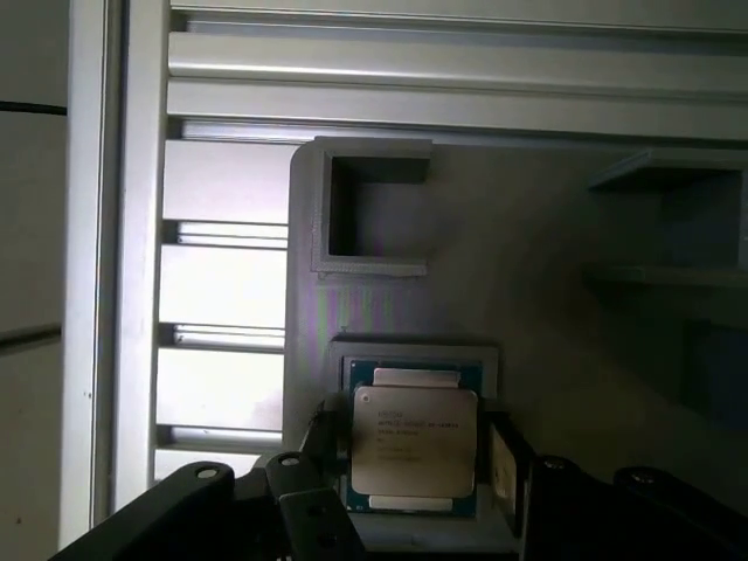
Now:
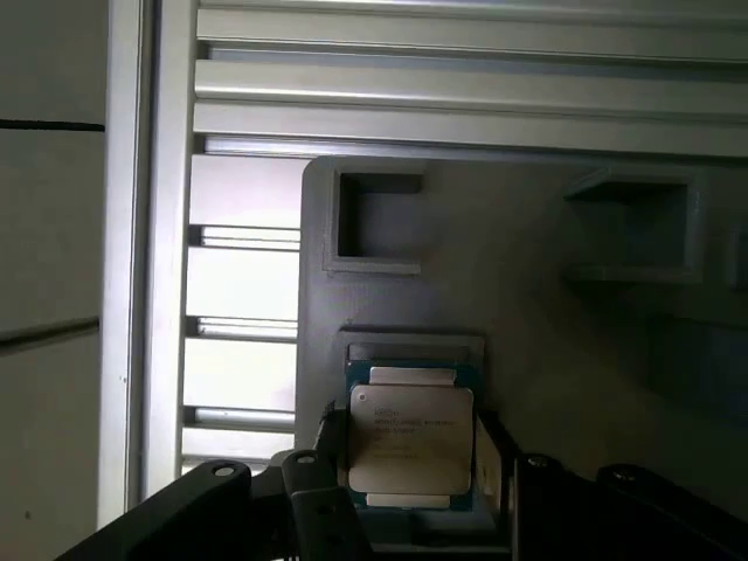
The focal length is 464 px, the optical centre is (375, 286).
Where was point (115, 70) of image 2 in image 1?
[78, 44]
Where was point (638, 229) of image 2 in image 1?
[675, 225]
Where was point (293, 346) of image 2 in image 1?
[280, 357]
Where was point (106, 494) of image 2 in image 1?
[69, 521]
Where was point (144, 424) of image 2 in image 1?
[113, 445]
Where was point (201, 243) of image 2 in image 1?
[177, 241]
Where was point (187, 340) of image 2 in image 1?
[161, 350]
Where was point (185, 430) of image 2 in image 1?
[158, 452]
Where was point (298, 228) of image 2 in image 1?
[286, 223]
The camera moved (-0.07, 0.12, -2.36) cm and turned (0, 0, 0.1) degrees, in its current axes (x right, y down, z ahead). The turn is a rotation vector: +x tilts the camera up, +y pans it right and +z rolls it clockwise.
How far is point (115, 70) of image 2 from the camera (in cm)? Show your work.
In image 1: (78, 44)
Lens distortion: small
With the camera's turn undone = (78, 44) rotated by (0, 0, -0.1) degrees = (78, 45)
Parallax in x = 78 - 115 = -37 px
Pixels from centre = 78 - 375 = -297 px
Depth = (focal length × move right - pixels from centre × move ahead) / parallax = (464 × (-0.07) - (-297) × (-2.36)) / (-37) = (-32.48 - 700.92) / (-37) = -733.4 / (-37) = 19.8 cm
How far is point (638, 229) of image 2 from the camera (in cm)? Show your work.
In image 1: (675, 225)
Lens distortion: small
With the camera's turn undone = (675, 225) rotated by (0, 0, -0.1) degrees = (675, 224)
Parallax in x = 675 - 638 = 37 px
Pixels from centre = 675 - 375 = 300 px
Depth = (focal length × move right - pixels from centre × move ahead) / parallax = (464 × (-0.07) - 300 × (-2.36)) / 37 = (-32.48 - (-708)) / 37 = 675.52 / 37 = 18.3 cm
